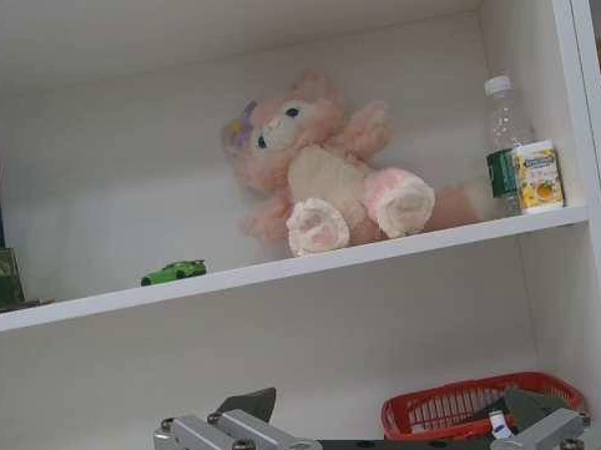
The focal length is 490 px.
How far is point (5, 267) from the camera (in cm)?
63.8
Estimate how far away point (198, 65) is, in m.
0.732
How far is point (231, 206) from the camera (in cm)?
74.4
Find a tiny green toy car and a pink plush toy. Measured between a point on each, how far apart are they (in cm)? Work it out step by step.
Tiny green toy car: at (185, 268), depth ≈ 58.7 cm
Pink plush toy: at (293, 150), depth ≈ 64.0 cm
Difference in the image plane ≈ 19.9 cm
Depth difference = 64.0 - 58.7 = 5.3 cm
Distance = sqrt(difference in the image plane^2 + depth difference^2) = sqrt(19.9^2 + 5.3^2) = 20.6 cm
